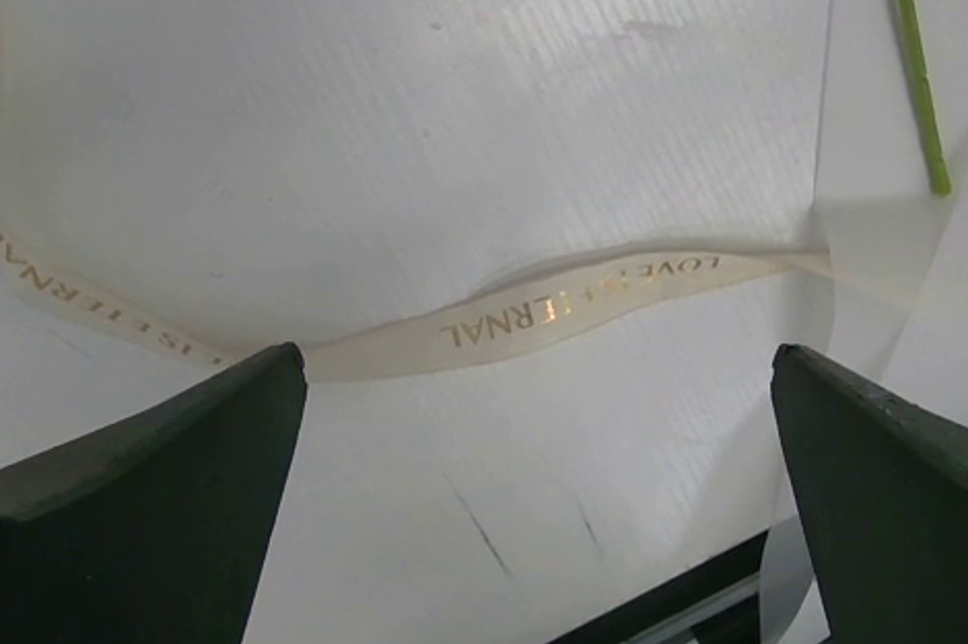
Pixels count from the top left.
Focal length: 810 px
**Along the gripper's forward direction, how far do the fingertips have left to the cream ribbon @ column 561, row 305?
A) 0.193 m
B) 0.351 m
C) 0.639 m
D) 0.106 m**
D

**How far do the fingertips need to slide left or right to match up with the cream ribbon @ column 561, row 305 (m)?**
0.008 m right

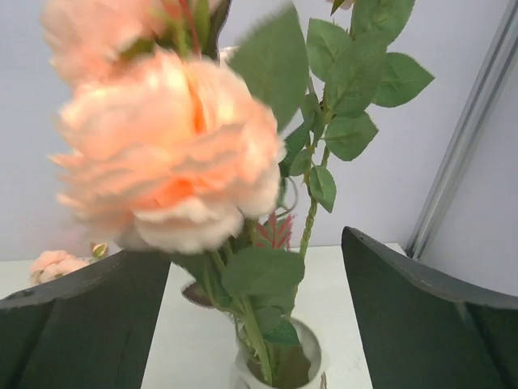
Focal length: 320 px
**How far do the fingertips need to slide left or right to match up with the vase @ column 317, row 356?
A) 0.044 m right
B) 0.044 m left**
A

